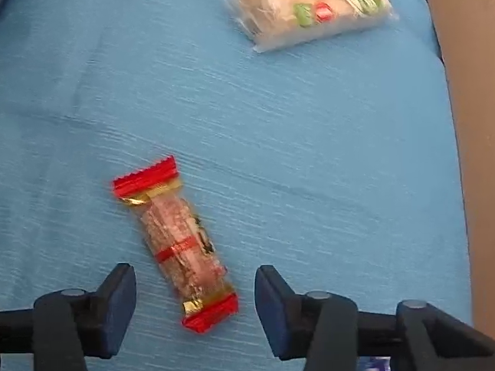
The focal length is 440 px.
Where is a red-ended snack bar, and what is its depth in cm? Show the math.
Pixel: (178, 242)
Opposite edges: (141, 170), (214, 325)
Size in the image = √((214 − 141)² + (325 − 170)²) = 171 px
True size ≈ 6.9 cm
Depth = focal length × true size ÷ size in the image = 440 × 6.9 ÷ 171 = 17.8 cm
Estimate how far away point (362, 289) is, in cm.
20.2
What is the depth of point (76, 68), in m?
0.20
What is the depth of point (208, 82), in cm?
22.1
